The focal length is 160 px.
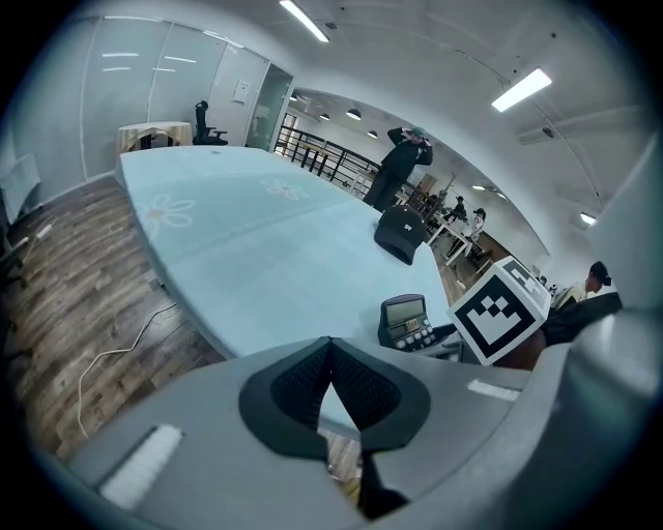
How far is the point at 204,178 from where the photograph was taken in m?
0.329

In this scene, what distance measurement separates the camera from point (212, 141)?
1.871 meters

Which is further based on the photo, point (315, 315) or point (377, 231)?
point (377, 231)

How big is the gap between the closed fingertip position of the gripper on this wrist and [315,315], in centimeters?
9.7

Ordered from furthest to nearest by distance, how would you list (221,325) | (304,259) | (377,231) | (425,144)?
(425,144)
(377,231)
(304,259)
(221,325)

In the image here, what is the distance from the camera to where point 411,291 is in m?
0.341

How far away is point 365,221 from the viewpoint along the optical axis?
21.57 inches

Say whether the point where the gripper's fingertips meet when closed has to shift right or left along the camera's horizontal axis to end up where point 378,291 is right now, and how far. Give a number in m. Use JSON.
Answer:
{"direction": "right", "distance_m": 0.086}

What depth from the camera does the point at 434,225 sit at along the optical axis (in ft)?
14.226

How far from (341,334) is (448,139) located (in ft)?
13.506

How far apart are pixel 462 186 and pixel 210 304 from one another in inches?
253.20

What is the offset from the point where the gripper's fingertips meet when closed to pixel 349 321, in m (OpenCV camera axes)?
(0.020, 0.032, 0.105)

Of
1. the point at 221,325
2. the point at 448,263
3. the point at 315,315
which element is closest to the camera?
the point at 221,325

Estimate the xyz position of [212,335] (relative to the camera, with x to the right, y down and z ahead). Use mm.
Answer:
(-128, 81, 138)

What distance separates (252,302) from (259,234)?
0.460 feet

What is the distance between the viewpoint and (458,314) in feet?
0.509

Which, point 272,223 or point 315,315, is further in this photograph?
point 272,223

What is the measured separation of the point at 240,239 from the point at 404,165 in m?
2.473

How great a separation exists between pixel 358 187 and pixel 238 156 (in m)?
3.510

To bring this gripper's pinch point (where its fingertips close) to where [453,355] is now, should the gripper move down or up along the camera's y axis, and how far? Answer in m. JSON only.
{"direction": "down", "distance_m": 0.064}

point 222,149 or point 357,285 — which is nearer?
point 357,285

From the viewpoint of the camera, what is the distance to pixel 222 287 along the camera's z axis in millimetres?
170

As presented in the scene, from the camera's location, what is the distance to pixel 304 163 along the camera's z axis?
9.964ft

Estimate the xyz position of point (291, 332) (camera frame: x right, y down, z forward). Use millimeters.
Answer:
(-45, 83, 170)

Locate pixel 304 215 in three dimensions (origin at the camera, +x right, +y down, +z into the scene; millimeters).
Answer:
(-66, -118, 386)

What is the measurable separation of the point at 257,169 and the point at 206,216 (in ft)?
1.322

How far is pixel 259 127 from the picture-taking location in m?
3.391
